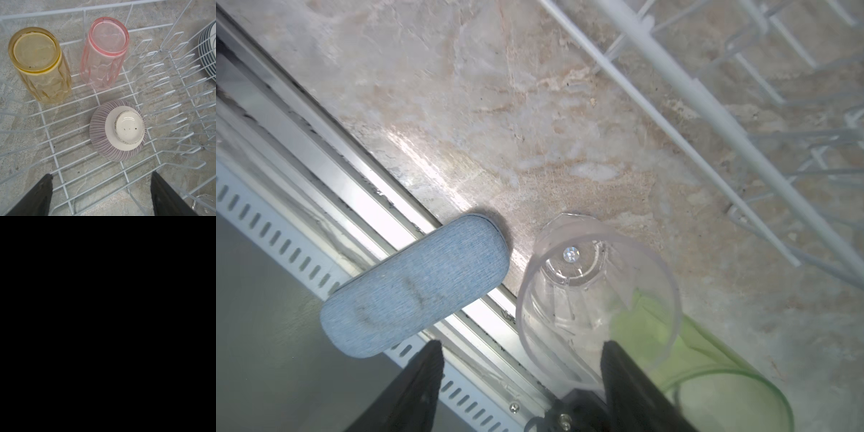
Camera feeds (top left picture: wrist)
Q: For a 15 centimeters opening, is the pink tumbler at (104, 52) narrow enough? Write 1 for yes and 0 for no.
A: 1
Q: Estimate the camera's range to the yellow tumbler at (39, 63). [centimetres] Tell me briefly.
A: Roughly 15.1 centimeters from the viewpoint.
